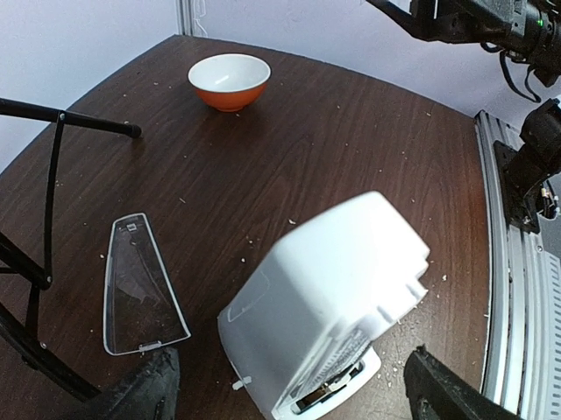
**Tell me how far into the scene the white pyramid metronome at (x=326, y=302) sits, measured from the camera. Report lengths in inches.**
2.5 inches

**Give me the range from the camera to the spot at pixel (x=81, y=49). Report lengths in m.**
0.379 meters

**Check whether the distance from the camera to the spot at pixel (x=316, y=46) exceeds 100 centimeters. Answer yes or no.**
No

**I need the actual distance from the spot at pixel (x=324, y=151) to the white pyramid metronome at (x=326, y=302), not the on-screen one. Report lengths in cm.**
33.4 centimeters

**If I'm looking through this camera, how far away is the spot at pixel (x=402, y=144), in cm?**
40.7 centimeters

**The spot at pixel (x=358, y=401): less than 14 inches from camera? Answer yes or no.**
Yes

